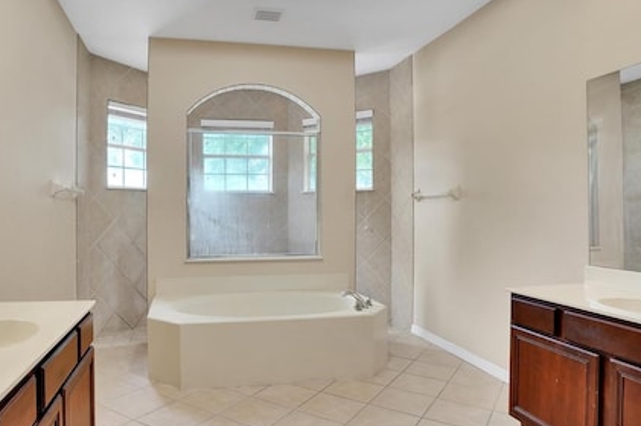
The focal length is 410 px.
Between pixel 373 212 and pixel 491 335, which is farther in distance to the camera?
pixel 373 212

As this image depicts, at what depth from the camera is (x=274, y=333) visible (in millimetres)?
2797

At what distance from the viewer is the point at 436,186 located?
3.83 meters

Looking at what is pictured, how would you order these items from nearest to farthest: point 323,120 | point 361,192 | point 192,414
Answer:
point 192,414
point 323,120
point 361,192

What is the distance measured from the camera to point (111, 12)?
114 inches

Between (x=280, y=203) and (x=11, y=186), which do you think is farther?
(x=280, y=203)

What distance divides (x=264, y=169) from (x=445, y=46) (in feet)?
6.26

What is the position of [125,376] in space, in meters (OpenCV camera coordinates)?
(-1.42, 1.19, 2.74)

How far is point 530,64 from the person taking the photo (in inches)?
115

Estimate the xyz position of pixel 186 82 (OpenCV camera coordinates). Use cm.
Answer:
(-119, -113, 343)

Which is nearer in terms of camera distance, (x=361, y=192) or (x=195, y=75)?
(x=195, y=75)

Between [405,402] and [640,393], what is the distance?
124 cm

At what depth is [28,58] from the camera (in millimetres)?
2153

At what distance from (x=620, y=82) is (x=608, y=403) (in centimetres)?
160

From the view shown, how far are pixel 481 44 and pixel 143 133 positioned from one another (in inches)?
129

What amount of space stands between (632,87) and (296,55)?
2.44 m

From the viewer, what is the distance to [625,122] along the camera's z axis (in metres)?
2.37

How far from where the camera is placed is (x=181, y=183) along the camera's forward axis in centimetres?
341

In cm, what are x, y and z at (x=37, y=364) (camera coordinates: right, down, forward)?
(-84, 45, 108)

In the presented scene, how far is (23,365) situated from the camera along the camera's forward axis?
960mm

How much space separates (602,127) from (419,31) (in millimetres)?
1714

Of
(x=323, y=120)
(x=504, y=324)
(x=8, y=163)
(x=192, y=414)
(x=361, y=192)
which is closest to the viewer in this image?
(x=8, y=163)

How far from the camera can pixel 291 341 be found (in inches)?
112
